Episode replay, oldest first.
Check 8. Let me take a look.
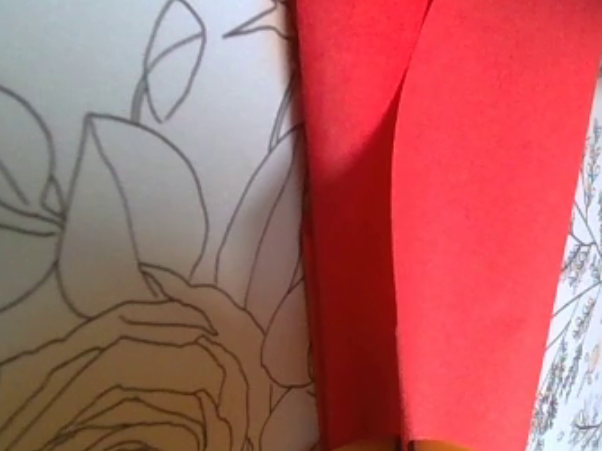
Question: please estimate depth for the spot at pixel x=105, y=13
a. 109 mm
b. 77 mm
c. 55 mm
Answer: c

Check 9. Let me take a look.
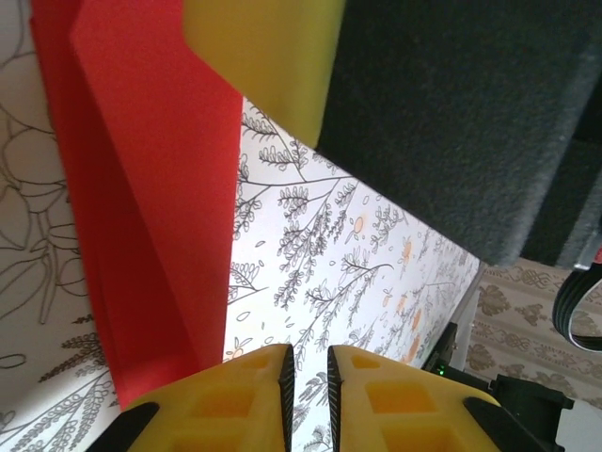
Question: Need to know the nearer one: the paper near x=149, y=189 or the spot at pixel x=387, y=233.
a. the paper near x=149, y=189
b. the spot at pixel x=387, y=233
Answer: a

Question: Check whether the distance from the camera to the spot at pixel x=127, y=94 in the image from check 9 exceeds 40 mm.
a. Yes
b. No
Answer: a

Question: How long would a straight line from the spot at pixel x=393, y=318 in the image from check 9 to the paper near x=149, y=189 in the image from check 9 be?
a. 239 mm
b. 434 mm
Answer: a

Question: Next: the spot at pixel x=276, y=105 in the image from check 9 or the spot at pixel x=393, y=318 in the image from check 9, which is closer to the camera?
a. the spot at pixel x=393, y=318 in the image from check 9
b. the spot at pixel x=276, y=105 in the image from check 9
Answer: b

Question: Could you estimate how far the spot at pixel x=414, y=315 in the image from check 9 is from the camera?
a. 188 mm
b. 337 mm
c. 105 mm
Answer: b

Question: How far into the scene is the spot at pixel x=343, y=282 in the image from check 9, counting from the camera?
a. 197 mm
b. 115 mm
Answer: a

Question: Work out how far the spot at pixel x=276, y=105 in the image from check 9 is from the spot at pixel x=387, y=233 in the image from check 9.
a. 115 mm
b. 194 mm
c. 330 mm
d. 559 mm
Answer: b

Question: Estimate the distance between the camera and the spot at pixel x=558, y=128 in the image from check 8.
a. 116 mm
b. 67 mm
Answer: a

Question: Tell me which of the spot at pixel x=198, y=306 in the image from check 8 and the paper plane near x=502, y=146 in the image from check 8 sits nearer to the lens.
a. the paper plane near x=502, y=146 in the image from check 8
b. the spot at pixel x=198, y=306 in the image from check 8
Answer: b

